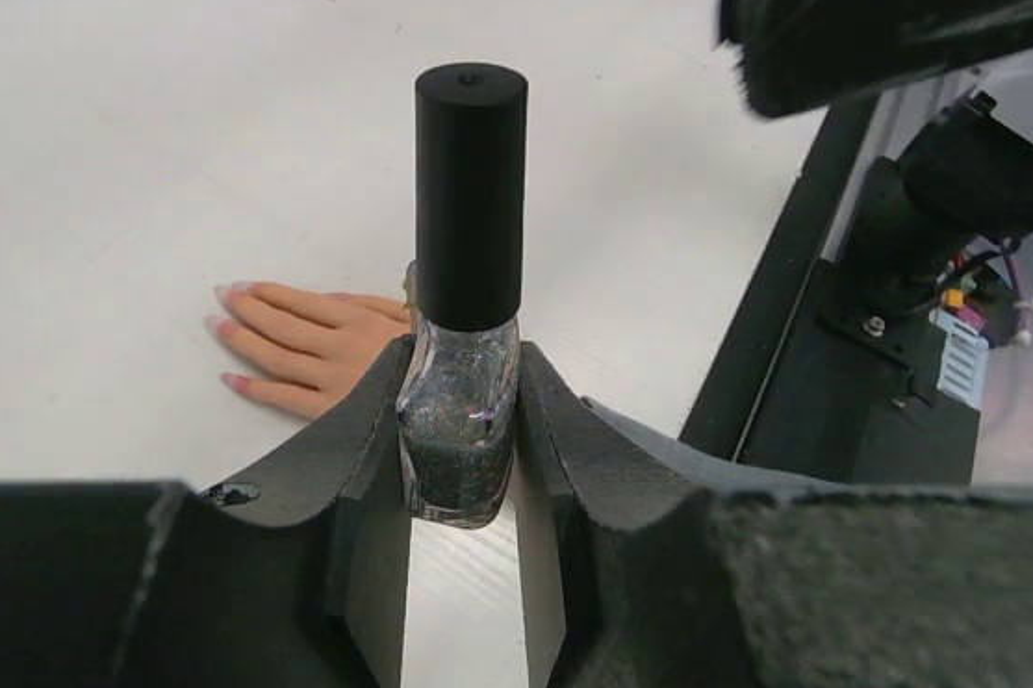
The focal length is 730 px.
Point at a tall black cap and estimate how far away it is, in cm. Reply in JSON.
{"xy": [471, 102], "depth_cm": 8.7}
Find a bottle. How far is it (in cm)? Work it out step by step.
Pixel: (455, 407)
Edges: (450, 523), (477, 63)
Apparent size = √((477 - 450)² + (523 - 63)²) = 461 px
Actual size ≈ 6.6 cm
Depth = focal length · actual size / apparent size = 730 · 6.6 / 461 = 10.5 cm
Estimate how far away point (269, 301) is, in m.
0.43
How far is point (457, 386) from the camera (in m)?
0.10
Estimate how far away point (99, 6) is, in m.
0.57
